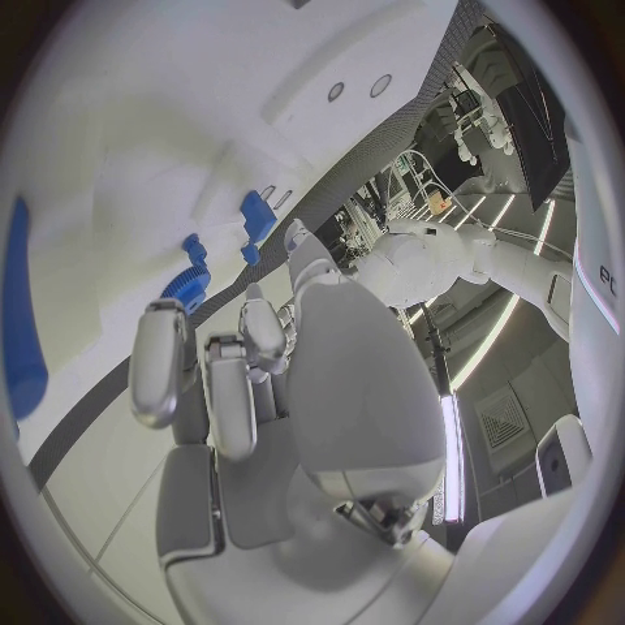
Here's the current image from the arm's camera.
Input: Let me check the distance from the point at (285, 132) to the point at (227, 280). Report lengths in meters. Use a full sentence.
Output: The point at (227, 280) lies at a distance from the point at (285, 132) of about 0.226 m.
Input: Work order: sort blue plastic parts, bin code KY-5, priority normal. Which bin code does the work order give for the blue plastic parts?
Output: The work order gives bin code KY-5.
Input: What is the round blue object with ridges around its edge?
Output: It looks like a blue gear.
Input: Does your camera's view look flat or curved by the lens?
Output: It looks strongly curved, like a fisheye view with dark corners.
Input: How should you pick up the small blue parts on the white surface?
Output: Gently, with your fingertips.
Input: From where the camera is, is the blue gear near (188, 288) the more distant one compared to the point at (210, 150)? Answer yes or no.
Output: Yes
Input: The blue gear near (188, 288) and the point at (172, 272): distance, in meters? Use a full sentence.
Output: As the crow flies, the blue gear near (188, 288) to the point at (172, 272) is 0.025 m.
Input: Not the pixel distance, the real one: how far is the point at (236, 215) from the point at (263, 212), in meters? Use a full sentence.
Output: A straight line from the point at (236, 215) to the point at (263, 212) would be 0.032 m long.
